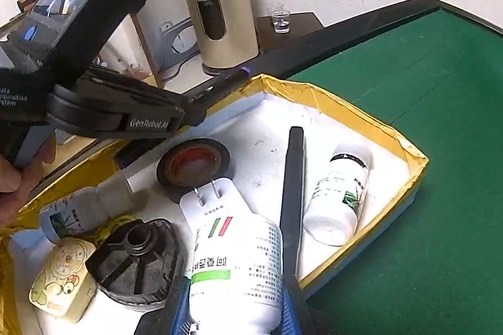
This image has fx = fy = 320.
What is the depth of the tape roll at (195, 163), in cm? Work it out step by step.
True size: about 6.0 cm
Opposite edges: (159, 182), (227, 150)
Apparent size = sqrt((227 - 159)^2 + (182 - 150)^2) = 75 px
Distance = focal length * true size / apparent size = 320 * 6.0 / 75 = 25.6 cm
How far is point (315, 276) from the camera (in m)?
0.144
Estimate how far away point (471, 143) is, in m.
0.233
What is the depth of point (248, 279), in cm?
10.2
